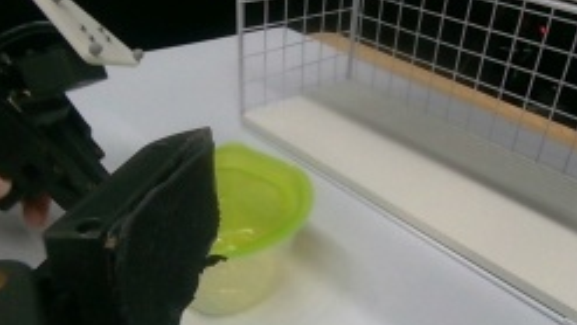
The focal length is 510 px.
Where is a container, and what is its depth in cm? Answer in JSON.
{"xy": [262, 185], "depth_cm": 33.9}
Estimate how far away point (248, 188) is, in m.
0.340
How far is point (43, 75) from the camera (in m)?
0.277
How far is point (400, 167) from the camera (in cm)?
43.6
